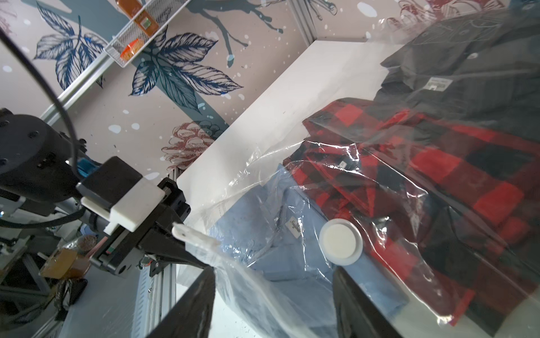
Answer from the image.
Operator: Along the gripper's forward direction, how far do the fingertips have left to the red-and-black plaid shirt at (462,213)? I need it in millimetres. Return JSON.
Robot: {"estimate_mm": 88}
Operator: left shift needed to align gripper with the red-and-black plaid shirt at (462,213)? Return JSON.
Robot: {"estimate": false}
